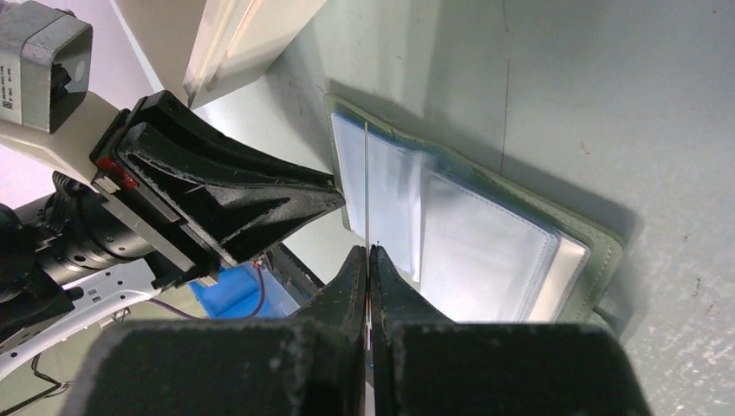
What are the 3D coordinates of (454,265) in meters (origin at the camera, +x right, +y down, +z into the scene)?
(0.043, 0.028, 0.189)

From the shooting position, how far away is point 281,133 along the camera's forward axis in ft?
0.95

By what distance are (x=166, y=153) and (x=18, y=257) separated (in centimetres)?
9.9

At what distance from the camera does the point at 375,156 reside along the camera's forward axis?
199mm

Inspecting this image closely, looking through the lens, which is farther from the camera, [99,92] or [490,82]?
[99,92]

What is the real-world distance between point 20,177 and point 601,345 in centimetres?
86.0

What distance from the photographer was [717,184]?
9.1 cm

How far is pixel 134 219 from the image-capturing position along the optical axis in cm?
19.5

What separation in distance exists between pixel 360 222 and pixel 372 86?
101mm

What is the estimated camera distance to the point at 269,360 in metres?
0.03

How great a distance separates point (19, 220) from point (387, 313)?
24.0 cm

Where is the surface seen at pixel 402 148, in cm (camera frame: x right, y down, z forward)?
(1.5, -2.9, 17.7)

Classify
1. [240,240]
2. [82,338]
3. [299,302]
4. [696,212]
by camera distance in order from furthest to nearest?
[82,338] > [299,302] > [240,240] > [696,212]

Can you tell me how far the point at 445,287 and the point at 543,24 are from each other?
0.14m

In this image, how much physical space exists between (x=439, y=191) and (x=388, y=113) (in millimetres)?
44

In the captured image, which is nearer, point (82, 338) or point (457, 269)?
point (457, 269)

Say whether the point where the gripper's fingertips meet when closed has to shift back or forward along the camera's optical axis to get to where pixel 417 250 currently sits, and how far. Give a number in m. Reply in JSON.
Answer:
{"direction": "forward", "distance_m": 0.059}

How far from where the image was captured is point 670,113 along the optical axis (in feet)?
0.30

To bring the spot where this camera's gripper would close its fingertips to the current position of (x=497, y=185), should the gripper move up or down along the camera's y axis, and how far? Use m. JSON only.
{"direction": "up", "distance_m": 0.027}

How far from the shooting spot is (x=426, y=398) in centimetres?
3.1

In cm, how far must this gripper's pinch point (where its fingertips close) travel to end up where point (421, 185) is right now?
4.8

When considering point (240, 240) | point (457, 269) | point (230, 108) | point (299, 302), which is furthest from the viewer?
point (299, 302)

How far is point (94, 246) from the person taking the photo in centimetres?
21.5

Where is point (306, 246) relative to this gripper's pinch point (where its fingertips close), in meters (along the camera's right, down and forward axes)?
(-0.067, 0.022, 0.246)

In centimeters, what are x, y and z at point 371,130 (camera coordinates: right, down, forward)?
(0.0, -4.1, 19.2)

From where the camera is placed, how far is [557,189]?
0.13 meters

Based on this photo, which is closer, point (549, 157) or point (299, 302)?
point (549, 157)
